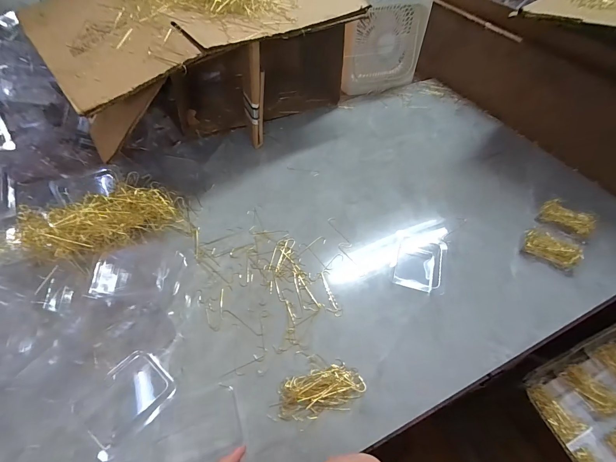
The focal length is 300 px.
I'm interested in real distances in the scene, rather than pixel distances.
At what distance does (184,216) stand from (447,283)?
42.0cm

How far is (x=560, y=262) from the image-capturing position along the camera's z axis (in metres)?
0.442

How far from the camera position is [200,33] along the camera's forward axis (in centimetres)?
43.1

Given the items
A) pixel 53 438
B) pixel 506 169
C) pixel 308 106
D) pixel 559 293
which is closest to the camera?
pixel 53 438

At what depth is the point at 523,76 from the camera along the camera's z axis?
2.124ft

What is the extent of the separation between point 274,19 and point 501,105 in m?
0.577

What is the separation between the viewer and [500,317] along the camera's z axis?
397 mm

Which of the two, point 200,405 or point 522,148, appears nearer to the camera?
point 200,405

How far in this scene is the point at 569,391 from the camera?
18.53 inches

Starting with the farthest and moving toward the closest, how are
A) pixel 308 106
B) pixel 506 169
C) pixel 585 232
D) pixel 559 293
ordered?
pixel 308 106
pixel 506 169
pixel 585 232
pixel 559 293

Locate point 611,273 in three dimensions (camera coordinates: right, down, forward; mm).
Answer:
(437, 61, 435)

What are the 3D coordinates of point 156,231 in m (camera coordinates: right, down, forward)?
(-0.231, 0.001, 0.462)

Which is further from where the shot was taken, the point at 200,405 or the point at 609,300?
the point at 609,300

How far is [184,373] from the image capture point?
356mm

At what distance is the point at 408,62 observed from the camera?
2.580 ft

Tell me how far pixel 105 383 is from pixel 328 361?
0.853ft

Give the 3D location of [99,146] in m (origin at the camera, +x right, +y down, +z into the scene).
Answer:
(-0.332, -0.135, 0.481)

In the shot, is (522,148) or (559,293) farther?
(522,148)

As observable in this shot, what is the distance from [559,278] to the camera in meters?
0.434

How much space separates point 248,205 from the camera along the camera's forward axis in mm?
521

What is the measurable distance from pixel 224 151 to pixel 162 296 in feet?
1.057

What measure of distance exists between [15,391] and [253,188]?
0.403 meters

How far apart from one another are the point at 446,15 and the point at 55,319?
976 millimetres
